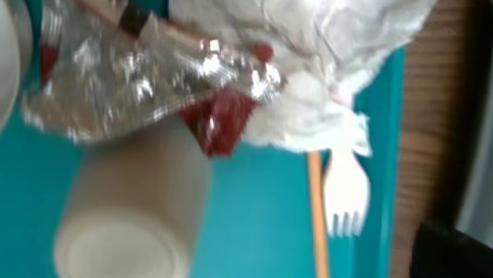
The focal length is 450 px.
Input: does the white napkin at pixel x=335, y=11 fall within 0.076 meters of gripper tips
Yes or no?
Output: No
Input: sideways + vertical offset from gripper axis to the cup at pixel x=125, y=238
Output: Left by 0.030 meters; down by 0.062 meters
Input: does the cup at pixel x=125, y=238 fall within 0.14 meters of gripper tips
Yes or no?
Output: Yes
